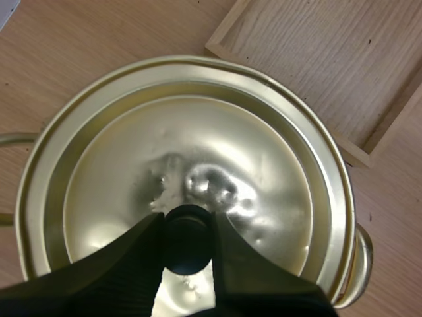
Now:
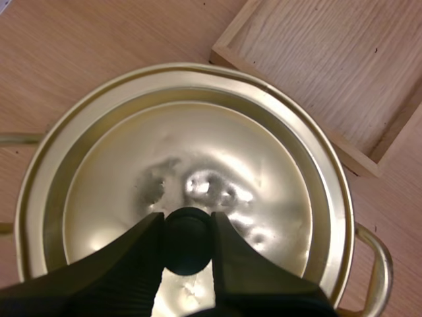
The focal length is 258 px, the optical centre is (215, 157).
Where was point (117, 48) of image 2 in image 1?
[115, 48]
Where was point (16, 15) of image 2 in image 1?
[21, 20]
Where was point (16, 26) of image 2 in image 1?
[22, 31]
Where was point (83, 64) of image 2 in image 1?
[84, 65]
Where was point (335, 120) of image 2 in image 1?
[329, 112]
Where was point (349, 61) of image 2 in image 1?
[342, 53]
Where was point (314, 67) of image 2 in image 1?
[306, 60]
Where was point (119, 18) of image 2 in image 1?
[117, 19]
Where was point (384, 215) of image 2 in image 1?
[379, 205]
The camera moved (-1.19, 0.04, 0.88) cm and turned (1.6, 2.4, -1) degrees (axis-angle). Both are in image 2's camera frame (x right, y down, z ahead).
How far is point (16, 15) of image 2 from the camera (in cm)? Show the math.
Same point in image 1: (21, 20)
Lens distortion: small
Without the rotation = (21, 20) rotated by (-1.6, -2.4, 1) degrees = (9, 21)
Disparity in x = 9 - 16 = -7 px, too small to triangulate
Depth ~ 19.5 cm
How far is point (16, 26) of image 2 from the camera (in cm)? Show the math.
Same point in image 1: (22, 31)
Lens distortion: small
Without the rotation = (22, 31) rotated by (-1.6, -2.4, 1) degrees = (10, 32)
Disparity in x = 10 - 16 = -6 px, too small to triangulate
Depth ~ 19.5 cm
